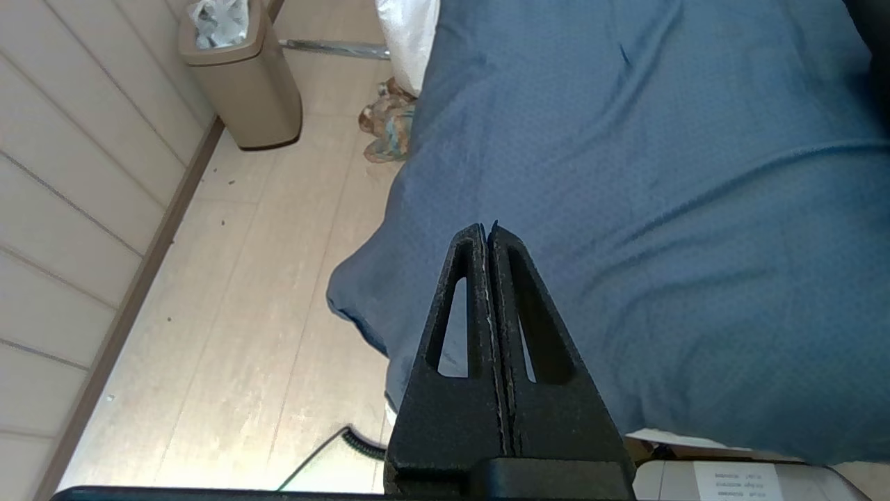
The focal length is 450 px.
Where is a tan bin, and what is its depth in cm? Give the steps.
Location: (242, 72)
Endpoints: (204, 92), (284, 60)
Apparent size = √((284 - 204)² + (92 - 60)²) = 86 px
Actual size ≈ 22.2 cm
Distance = focal length × actual size / apparent size = 450 × 22.2 / 86 = 116.2 cm
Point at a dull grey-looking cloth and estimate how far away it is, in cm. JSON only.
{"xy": [656, 129], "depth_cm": 41.0}
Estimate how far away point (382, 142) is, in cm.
131.1
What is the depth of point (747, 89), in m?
0.430
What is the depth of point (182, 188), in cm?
129.2
